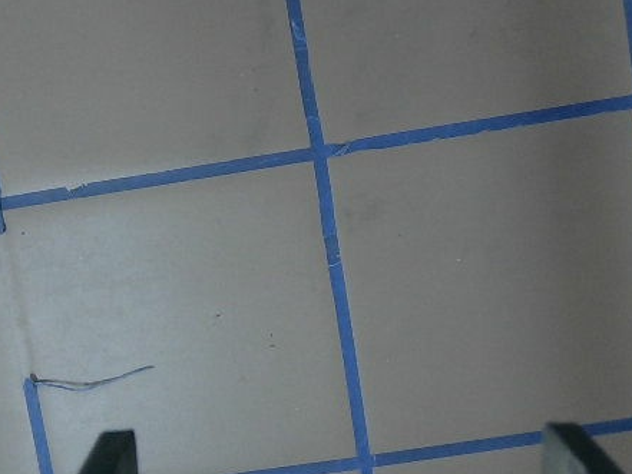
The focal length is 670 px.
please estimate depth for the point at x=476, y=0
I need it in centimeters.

approximately 47.9 centimeters

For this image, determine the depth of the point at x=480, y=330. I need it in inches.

approximately 20.2 inches

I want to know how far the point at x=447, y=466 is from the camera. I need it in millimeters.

approximately 526 millimeters

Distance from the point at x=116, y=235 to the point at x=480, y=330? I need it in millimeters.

approximately 283 millimeters

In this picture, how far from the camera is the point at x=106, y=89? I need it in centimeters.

approximately 48.3 centimeters

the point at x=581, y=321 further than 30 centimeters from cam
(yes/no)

yes

